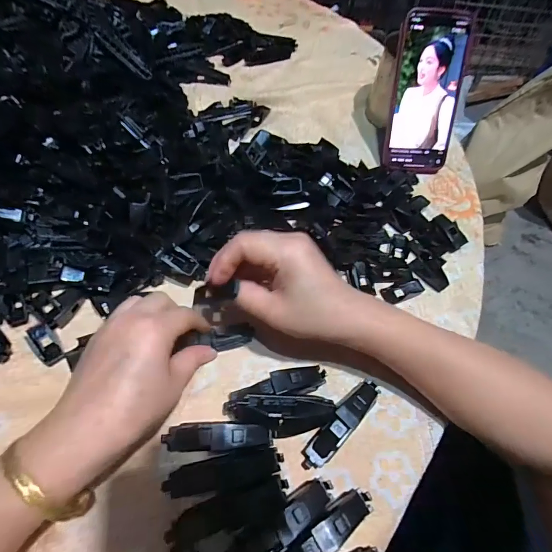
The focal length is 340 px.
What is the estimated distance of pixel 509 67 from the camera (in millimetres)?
1596

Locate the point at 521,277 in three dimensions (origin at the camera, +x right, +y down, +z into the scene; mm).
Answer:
(939, 5, 1281)

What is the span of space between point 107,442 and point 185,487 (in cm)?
7.5

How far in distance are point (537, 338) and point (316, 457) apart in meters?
1.355

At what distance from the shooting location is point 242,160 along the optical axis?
375 mm

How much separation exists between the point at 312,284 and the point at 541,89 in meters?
1.006

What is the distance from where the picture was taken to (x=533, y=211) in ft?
4.196

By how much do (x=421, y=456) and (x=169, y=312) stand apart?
22.1 centimetres

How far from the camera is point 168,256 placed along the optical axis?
0.317 meters

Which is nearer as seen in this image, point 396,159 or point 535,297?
point 396,159

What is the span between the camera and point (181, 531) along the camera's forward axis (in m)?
0.222

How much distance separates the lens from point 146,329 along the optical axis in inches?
8.84

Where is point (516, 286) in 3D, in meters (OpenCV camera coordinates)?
(0.919, 0.040, 1.280)

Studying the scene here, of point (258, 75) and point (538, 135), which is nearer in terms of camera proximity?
point (258, 75)

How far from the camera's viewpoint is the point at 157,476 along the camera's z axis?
239 mm

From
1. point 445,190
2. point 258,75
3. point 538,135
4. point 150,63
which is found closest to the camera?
point 445,190

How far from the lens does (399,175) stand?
0.396 m

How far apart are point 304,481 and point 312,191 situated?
27.0 centimetres

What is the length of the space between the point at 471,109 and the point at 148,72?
155.4 cm

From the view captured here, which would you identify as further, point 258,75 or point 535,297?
point 535,297

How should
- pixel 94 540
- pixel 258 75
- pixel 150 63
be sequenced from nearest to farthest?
pixel 94 540, pixel 150 63, pixel 258 75

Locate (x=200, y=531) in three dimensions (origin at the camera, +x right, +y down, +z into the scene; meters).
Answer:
(-0.050, 0.169, 0.223)

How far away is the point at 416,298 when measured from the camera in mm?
328
